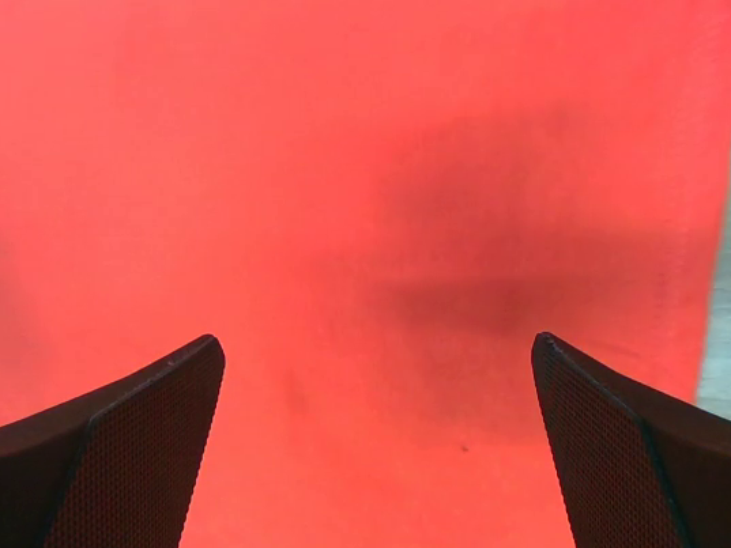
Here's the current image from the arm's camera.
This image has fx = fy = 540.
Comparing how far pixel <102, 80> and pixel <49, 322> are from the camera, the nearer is pixel <102, 80>.
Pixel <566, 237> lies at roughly 20.5 centimetres from the camera.
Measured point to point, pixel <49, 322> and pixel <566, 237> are 29.1 centimetres apart.
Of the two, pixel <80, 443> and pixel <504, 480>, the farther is pixel <504, 480>.
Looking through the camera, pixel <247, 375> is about 27.6 centimetres away.
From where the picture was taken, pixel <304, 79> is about 23.1 centimetres away.
